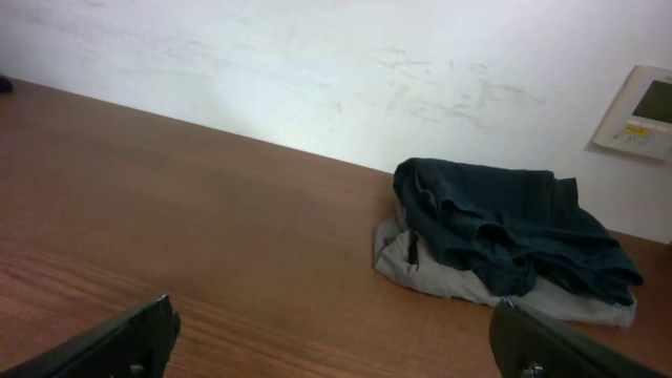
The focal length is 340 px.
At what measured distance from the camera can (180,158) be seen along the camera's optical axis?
0.53 metres

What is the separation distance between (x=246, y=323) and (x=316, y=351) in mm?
64

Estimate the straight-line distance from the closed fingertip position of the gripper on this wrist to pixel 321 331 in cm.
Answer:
22.6

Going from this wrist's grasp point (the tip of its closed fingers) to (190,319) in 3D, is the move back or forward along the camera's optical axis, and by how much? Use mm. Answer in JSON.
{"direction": "forward", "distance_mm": 190}

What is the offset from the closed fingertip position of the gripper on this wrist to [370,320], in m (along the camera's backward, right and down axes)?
(-0.226, 0.035, 0.091)

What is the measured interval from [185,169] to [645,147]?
27.76 inches

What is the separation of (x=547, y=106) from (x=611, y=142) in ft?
0.38

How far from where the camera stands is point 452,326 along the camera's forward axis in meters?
0.34

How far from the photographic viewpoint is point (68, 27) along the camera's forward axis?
24.05 inches

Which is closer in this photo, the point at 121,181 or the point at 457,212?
the point at 457,212

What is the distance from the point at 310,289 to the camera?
34.1cm

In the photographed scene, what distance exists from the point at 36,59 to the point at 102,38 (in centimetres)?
16.1

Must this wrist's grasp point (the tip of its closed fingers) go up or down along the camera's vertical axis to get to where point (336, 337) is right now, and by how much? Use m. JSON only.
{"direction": "down", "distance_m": 0.096}

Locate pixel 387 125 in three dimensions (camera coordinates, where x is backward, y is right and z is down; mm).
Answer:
(-591, 95, -108)

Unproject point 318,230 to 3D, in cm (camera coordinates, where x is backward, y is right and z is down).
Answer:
(-43.3, -1.8, 5.4)

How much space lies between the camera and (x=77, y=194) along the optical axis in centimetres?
40.0

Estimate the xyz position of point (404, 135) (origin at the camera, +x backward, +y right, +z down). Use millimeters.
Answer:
(-595, 125, -91)

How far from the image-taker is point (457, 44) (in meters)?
0.52

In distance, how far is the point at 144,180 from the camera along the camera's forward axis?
45.4 cm

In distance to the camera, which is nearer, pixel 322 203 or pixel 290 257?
pixel 290 257

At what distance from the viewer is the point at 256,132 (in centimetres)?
63.9

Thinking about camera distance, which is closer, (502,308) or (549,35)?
(502,308)

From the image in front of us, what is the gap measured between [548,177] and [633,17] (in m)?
0.25

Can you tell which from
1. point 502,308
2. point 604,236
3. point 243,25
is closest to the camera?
point 502,308

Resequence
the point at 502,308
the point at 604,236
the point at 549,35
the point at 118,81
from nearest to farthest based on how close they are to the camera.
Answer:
the point at 502,308 → the point at 604,236 → the point at 549,35 → the point at 118,81

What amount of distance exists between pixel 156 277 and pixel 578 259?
1.393 ft

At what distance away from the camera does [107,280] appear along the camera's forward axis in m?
0.30
